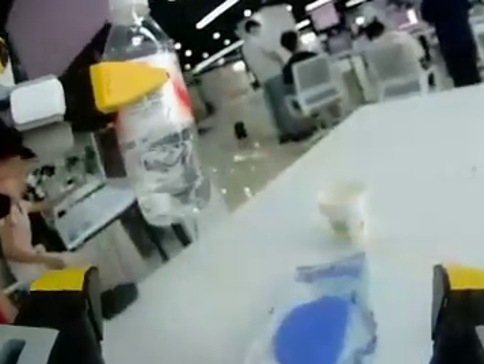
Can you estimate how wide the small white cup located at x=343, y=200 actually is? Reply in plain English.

I'd put it at 6.0 cm.

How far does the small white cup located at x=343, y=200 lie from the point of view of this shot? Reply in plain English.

It's about 37.9 cm away.

